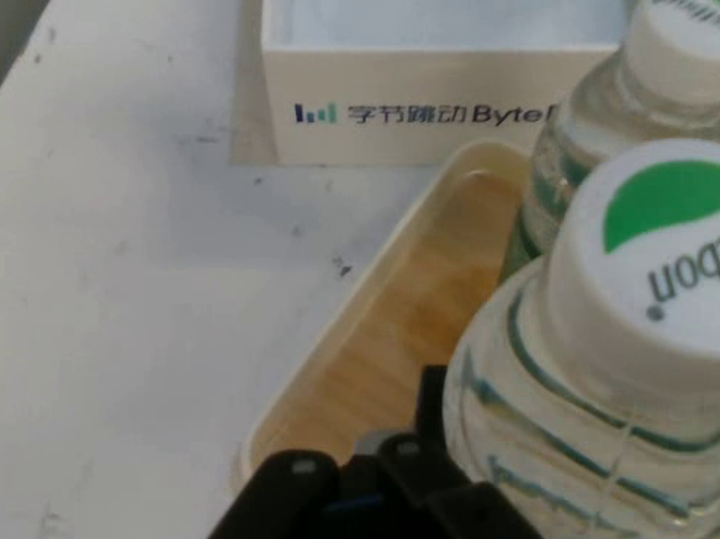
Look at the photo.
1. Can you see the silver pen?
no
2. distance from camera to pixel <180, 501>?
~342 mm
